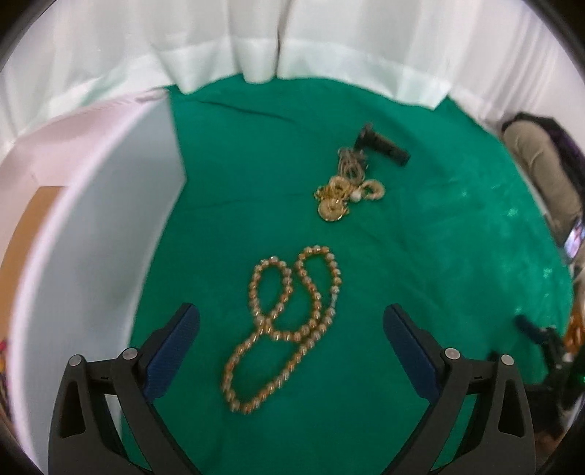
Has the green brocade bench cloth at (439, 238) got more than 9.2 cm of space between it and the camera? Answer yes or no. yes
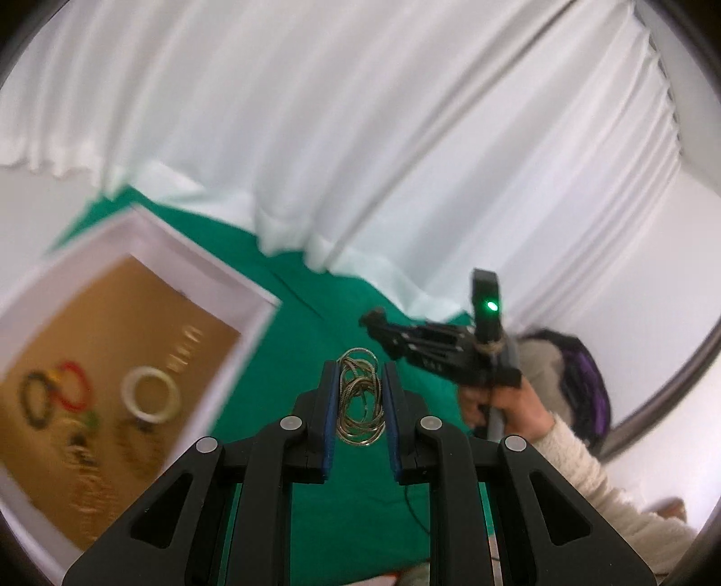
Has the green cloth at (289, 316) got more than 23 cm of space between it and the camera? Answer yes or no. yes
